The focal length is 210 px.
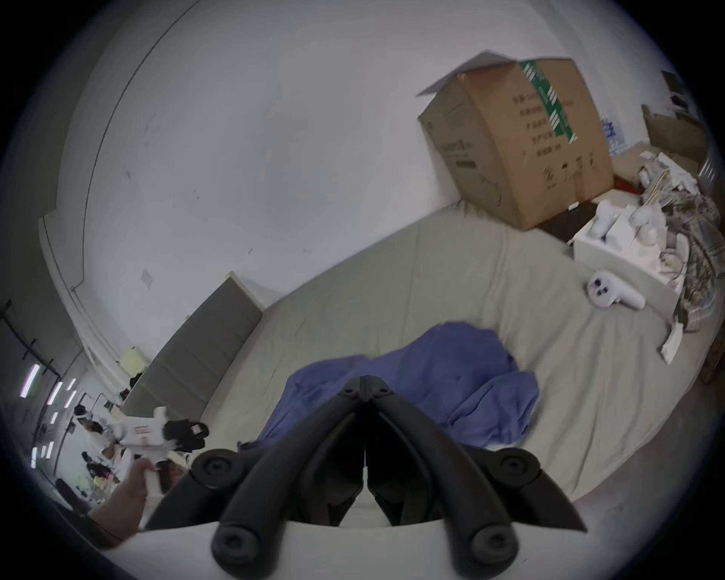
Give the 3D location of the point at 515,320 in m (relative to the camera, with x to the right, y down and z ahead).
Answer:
(0.299, 0.059, 0.348)

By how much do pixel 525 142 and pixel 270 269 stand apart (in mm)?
1459

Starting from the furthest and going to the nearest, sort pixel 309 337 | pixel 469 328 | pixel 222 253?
pixel 222 253
pixel 309 337
pixel 469 328

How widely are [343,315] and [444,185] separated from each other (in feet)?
2.84

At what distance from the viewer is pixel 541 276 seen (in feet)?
1.23

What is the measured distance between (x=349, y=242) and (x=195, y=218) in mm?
1123

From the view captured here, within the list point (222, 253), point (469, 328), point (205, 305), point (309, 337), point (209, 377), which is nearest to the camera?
point (469, 328)

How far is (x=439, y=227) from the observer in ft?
2.87

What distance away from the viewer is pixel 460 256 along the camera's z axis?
2.040ft

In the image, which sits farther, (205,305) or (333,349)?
(205,305)

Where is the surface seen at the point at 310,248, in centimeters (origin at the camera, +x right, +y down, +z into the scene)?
(-31.5, -25.4, 125.3)

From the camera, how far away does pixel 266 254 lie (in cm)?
128.7

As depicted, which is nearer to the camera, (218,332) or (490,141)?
(490,141)

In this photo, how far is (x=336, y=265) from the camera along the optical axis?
1260mm

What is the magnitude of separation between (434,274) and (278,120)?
111.2 cm

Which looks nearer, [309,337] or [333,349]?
[333,349]

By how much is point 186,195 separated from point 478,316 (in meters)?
1.76

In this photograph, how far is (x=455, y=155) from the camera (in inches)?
29.16

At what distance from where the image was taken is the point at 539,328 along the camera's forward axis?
0.30 meters

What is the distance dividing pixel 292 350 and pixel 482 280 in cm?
66.8

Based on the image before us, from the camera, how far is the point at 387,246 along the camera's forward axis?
104.4 cm

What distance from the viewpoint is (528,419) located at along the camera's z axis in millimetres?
190

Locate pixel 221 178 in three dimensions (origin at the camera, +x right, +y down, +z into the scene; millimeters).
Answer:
(-871, -693, 1016)
